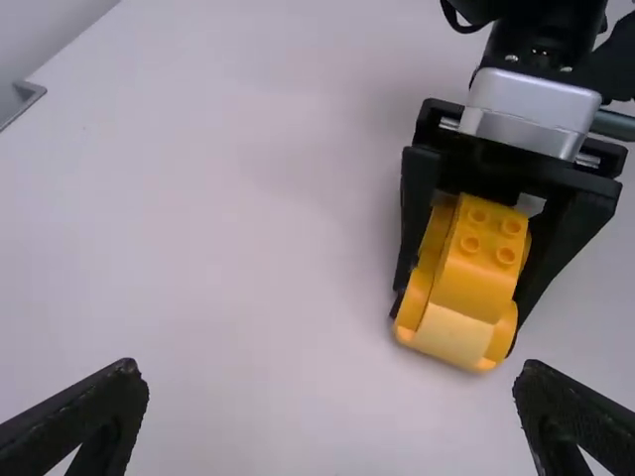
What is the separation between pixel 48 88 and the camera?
33.4cm

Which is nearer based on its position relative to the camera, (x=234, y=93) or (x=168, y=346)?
(x=168, y=346)

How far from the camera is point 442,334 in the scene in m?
0.19

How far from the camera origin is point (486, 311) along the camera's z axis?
180 mm

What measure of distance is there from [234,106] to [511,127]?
23.6 cm

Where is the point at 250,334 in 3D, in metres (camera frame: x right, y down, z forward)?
(-0.043, 0.052, 0.219)

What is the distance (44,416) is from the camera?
6.4 cm

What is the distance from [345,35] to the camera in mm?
362

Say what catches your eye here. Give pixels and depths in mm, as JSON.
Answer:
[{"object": "yellow lego taxi", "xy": [474, 261], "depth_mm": 179}]

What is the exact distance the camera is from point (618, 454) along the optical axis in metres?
0.06

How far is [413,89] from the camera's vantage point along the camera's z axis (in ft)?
1.05

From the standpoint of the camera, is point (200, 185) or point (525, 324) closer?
point (525, 324)

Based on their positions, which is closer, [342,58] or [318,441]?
[318,441]

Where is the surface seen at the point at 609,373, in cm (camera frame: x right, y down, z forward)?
(15.1, 7.0, 20.5)

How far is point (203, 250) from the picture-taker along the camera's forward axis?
24.7cm

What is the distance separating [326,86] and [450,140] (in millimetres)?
157

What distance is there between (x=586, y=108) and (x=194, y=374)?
0.696 feet

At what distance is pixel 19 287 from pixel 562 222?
1.012ft
